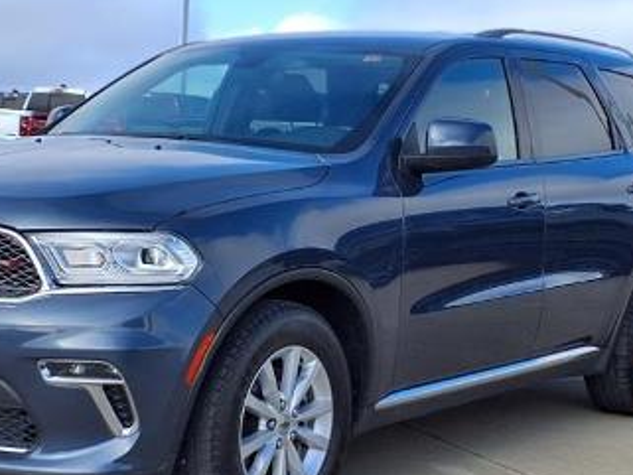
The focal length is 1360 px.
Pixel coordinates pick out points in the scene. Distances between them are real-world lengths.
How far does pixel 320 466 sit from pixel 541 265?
5.60 feet

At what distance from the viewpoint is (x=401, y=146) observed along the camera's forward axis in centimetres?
509

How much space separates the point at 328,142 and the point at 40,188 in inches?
50.1

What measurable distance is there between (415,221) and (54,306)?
5.32 feet

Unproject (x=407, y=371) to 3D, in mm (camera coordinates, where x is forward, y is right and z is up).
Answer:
(5118, 341, -505)

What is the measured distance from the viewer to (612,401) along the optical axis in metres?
6.82

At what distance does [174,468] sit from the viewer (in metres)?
4.19

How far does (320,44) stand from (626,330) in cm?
218

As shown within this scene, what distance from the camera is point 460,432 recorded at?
6299mm

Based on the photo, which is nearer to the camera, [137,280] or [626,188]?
[137,280]

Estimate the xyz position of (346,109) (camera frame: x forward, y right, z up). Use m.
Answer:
(5.23, 0.11, 0.49)

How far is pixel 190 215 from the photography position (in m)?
4.16

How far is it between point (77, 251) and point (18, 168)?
1.86 feet

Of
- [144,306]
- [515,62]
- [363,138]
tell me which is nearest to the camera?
[144,306]

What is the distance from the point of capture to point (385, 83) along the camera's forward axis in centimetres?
534

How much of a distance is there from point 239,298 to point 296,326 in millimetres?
314

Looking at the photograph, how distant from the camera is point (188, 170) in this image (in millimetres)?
4424

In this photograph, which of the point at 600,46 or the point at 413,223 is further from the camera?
the point at 600,46

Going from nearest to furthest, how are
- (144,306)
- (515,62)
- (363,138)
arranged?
(144,306), (363,138), (515,62)

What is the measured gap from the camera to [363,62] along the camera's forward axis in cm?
551

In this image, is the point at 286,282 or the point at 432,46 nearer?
the point at 286,282

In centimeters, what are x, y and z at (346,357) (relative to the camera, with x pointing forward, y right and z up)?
(485, 11, -43)

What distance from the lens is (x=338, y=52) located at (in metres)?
5.62
